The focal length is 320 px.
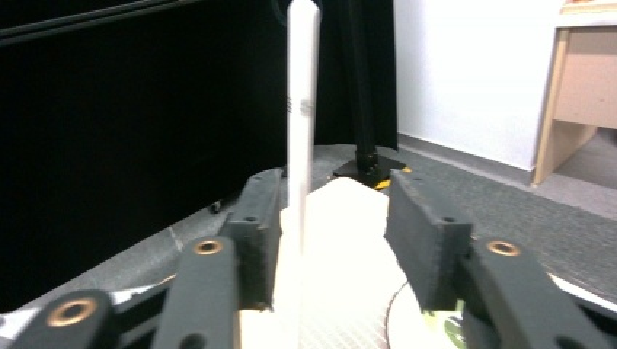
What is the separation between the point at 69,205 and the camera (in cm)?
119.2

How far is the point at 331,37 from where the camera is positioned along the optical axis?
58.71 inches

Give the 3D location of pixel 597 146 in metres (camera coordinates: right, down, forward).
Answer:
(1.410, -0.136, 1.528)

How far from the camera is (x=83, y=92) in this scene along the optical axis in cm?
108.3

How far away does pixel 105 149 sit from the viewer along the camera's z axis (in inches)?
47.25

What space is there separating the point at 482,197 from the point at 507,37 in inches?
26.18

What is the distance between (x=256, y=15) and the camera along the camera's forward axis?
1.355 metres

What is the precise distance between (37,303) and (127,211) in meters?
0.506

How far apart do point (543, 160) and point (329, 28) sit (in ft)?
3.625

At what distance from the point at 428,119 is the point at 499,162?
1.368 feet

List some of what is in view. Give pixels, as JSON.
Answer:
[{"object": "white chopstick", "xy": [300, 146]}]

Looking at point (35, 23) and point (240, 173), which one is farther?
point (240, 173)

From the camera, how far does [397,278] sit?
45.0 centimetres

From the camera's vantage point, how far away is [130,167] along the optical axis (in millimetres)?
1284

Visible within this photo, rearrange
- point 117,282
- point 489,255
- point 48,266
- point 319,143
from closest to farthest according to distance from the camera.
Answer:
1. point 489,255
2. point 48,266
3. point 117,282
4. point 319,143

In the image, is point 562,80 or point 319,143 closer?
point 562,80

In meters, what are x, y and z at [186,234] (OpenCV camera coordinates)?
(-0.602, 0.304, 1.574)

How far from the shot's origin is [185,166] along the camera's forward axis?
1.438m
